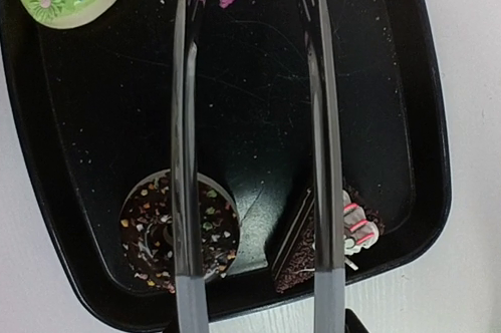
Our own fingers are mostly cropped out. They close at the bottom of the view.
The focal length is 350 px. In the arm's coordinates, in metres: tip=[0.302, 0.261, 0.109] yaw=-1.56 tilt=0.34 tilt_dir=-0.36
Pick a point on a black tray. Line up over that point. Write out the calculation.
Black tray: at (89, 92)
Going straight down, the gripper lands at: (243, 226)
Offset right in the picture: about -0.086 m
Offset up in the picture: about 0.075 m
Picture right, in the arm's axes = (cos(yaw), sin(yaw)) = (cos(-1.56), sin(-1.56)) = (0.011, -1.000)
Picture up, in the arm's axes = (-sin(yaw), cos(yaw)) = (1.000, 0.011)
Move = offset right * picture right + offset up * picture up = -0.086 * (0.011, -1.000) + 0.075 * (1.000, 0.011) = (0.074, 0.087) m
Goal = tip + move = (0.302, 0.261) + (0.074, 0.087) = (0.376, 0.348) m
Distance to move = sqrt(0.074^2 + 0.087^2) = 0.114 m
Lined up before moving (within 0.02 m)? 0.114 >= 0.02, so no
